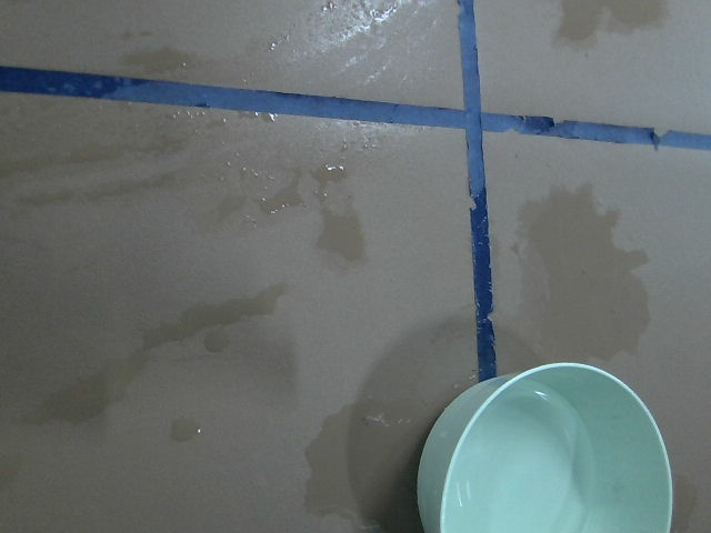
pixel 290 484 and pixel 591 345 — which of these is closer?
pixel 290 484

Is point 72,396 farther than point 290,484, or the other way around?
point 290,484

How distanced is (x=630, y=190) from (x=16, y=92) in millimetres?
306

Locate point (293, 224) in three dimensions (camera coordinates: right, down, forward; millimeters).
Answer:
(-28, -20, 231)

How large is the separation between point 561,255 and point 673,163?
103 mm

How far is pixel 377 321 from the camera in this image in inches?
9.47

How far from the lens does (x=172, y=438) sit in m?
0.208

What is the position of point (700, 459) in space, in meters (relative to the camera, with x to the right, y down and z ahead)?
(0.201, 0.111, 0.300)

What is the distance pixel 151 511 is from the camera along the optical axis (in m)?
0.204

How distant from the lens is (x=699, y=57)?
32.4cm

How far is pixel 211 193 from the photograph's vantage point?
0.220 metres

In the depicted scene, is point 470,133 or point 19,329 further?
point 470,133

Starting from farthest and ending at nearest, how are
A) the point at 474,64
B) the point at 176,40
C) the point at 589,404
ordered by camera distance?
the point at 474,64 > the point at 589,404 > the point at 176,40

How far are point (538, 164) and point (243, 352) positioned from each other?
0.181 m

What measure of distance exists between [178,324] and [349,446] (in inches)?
3.63

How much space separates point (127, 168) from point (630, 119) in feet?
0.895

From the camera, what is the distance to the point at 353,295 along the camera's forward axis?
238mm

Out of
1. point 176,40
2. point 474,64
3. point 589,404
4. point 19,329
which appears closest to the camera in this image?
point 19,329

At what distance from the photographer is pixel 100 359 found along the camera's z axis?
20.2 centimetres

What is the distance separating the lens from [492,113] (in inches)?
10.62

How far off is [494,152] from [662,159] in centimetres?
11.7

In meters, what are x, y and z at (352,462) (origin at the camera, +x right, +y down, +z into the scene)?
(-0.001, 0.087, 0.232)

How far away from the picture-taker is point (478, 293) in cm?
25.9
